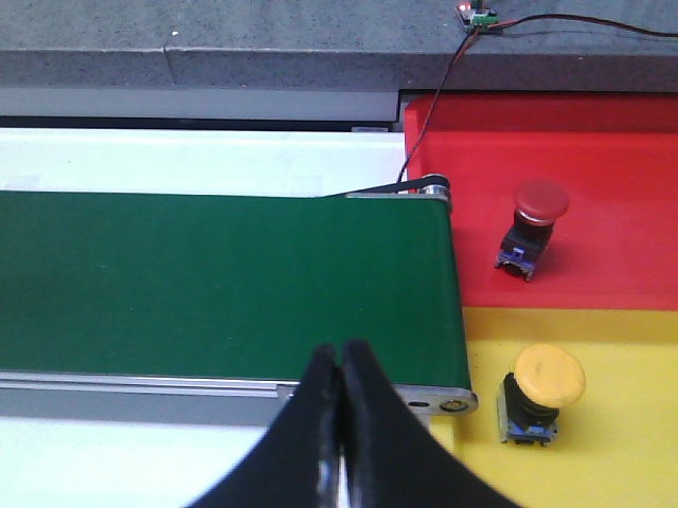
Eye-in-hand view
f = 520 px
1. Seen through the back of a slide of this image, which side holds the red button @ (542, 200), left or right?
Left.
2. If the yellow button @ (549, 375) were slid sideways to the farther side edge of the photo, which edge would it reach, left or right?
Left.
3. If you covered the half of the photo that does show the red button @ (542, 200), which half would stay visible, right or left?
Left.
